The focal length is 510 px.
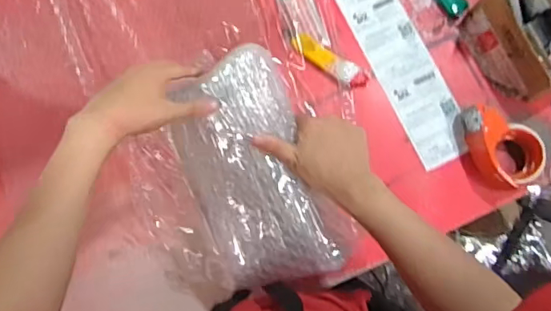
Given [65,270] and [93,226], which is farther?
[93,226]

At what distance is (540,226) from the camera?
1.85 meters

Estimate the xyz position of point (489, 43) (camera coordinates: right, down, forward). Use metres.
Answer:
(0.375, -0.195, 0.883)

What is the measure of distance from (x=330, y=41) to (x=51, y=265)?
0.60 metres

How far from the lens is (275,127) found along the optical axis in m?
0.65

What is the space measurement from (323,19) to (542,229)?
141.8 cm

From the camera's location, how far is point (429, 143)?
863 millimetres

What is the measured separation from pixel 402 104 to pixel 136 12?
497 millimetres

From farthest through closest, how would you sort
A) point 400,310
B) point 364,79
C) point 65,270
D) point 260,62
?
point 364,79 > point 400,310 > point 260,62 > point 65,270

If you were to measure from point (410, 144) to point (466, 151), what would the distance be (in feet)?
0.30

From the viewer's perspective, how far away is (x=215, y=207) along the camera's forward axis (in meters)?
0.70

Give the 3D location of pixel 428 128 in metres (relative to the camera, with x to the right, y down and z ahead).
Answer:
(0.263, -0.046, 0.867)

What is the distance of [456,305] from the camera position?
544 millimetres

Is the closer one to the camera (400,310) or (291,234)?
(291,234)

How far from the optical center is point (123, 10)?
902 mm

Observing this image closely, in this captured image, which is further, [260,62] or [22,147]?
[22,147]

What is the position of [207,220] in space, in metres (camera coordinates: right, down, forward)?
(-0.097, 0.091, 0.716)

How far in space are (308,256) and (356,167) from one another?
0.13 metres

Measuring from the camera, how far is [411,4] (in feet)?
2.99

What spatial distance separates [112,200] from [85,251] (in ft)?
0.31

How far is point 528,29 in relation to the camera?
0.82 m

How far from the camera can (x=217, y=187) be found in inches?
26.89

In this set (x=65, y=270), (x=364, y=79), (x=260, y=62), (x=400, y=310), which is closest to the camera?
(x=65, y=270)
